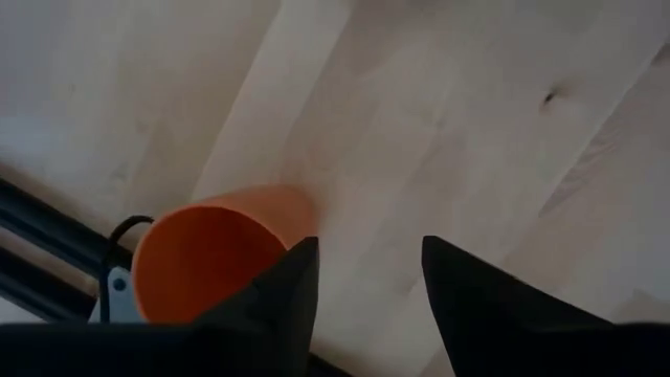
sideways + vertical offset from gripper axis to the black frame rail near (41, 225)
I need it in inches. Left: 9.3 inches; down: 2.2 inches.
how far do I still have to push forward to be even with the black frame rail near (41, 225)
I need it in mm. Around 135 millimeters.
